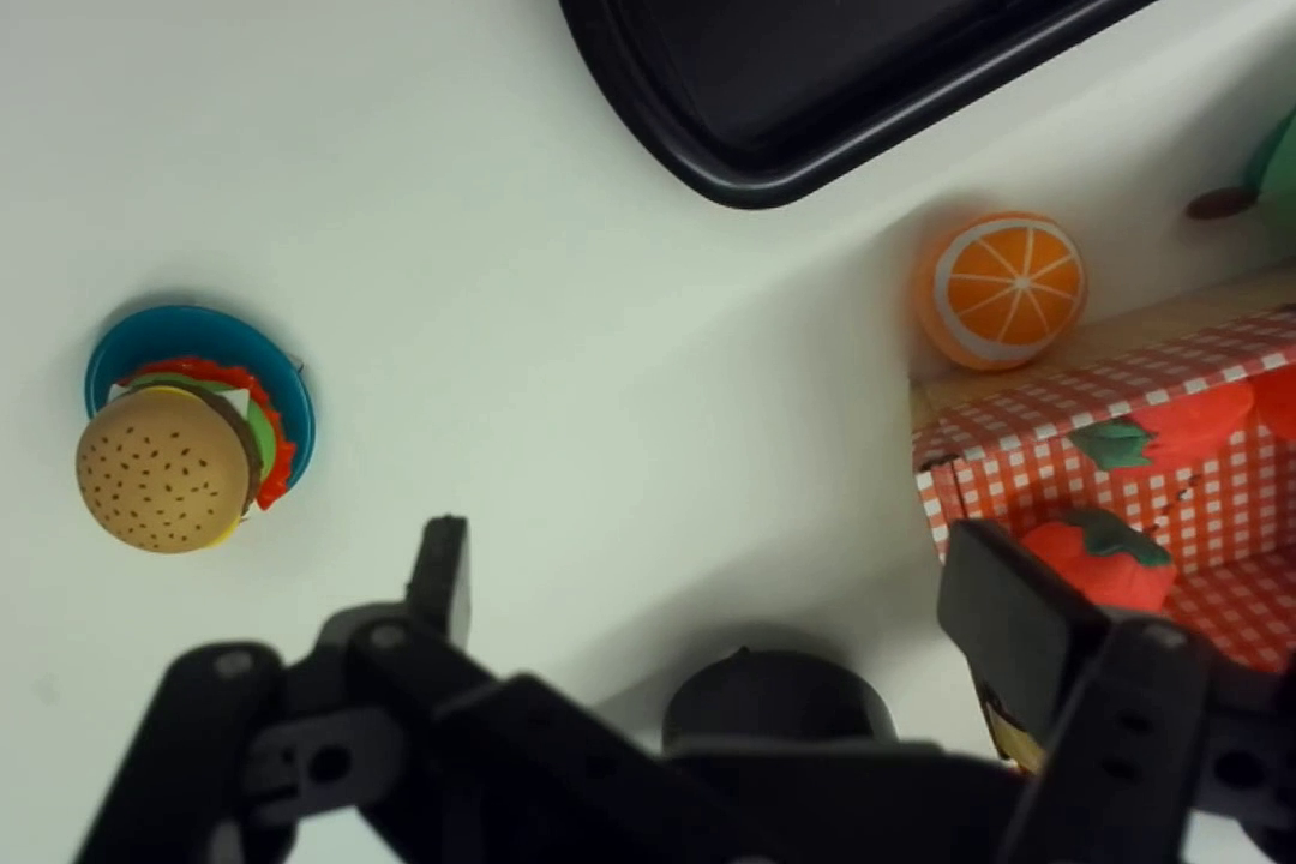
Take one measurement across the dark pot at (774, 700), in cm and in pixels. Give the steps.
Physical span ≈ 9.2 cm
Edges: (669, 703), (873, 689)
Span in pixels = √((873 - 669)² + (703 - 689)²) = 204 px
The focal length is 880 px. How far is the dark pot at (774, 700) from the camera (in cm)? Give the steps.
Distance = focal length × physical span / span in pixels = 880 × 9.2 / 204 = 39.7 cm
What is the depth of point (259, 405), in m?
0.361
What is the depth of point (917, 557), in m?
0.407
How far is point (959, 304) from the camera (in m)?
0.321
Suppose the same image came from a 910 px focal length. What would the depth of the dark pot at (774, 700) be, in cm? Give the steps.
Distance = focal length × physical span / span in pixels = 910 × 9.2 / 204 = 41.0 cm
